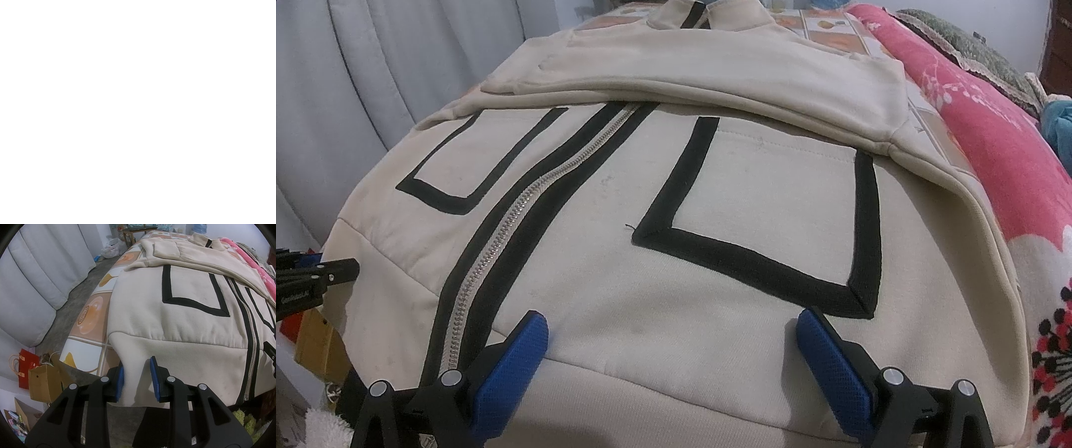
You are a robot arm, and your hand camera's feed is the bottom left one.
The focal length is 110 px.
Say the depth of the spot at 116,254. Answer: 1.224 m.
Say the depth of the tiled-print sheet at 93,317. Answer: 0.165 m.
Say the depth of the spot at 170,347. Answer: 0.121 m.
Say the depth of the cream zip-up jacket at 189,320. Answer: 0.126 m.
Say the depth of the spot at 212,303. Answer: 0.137 m.
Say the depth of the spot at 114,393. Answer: 0.066 m.
